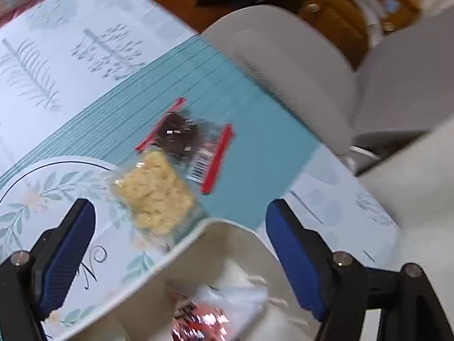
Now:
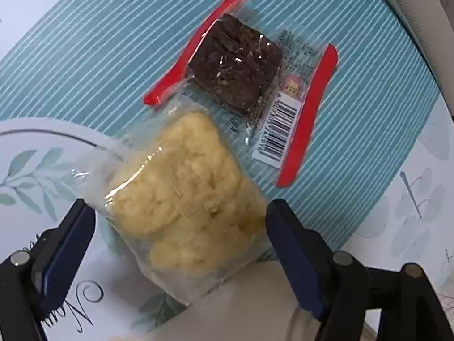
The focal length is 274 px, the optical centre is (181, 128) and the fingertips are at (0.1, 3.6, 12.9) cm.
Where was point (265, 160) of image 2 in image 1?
[194, 179]
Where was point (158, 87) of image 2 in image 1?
[142, 143]
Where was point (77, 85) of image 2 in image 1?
[103, 142]
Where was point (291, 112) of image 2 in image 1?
[207, 157]
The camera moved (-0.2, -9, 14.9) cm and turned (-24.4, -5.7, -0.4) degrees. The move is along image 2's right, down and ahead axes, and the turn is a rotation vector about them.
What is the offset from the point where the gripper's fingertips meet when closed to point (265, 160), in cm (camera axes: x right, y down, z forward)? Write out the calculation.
Same point in image 1: (194, 179)
Lens distortion: small
With the camera's turn undone = (194, 179) rotated by (24.4, 5.7, 0.4) degrees = (222, 60)
Shift in y = 60 - 160 = -100 px
Pixels from centre = 60 - 128 = -68 px
Depth = (focal length * move down - pixels from centre * move ahead) / shift = (274 * (-9) - (-68) * 14.9) / (-100) = (-2466 - (-1013.2)) / (-100) = -1452.8 / (-100) = 14.5 cm
Right of the camera: about 4.7 cm
Down from the camera: about 1.8 cm
Offset = (right, down, depth) - fingertips = (4.7, 1.8, 14.5) - (0.1, 3.6, 12.9) = (4.6, -1.8, 1.6) cm
Between the fingers? no
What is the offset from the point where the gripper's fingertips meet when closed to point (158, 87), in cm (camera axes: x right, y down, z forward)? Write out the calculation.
Same point in image 1: (142, 143)
Lens distortion: small
With the camera's turn undone = (142, 143) rotated by (24.4, 5.7, 0.4) degrees = (168, 21)
Shift in y = 21 - 87 = -66 px
Pixels from centre = 21 - 128 = -107 px
Depth = (focal length * move down - pixels from centre * move ahead) / shift = (274 * (-9) - (-107) * 14.9) / (-66) = (-2466 - (-1594.3)) / (-66) = -871.7 / (-66) = 13.2 cm
Right of the camera = (x - centre x) * depth / focal length = (158 - 181) * 13.2 / 274 = -1.1 cm
Down from the camera = (y - centre y) * depth / focal length = (87 - 128) * 13.2 / 274 = -2.0 cm
Offset = (right, down, depth) - fingertips = (-1.1, -2.0, 13.2) - (0.1, 3.6, 12.9) = (-1.2, -5.6, 0.3) cm
Between the fingers? no
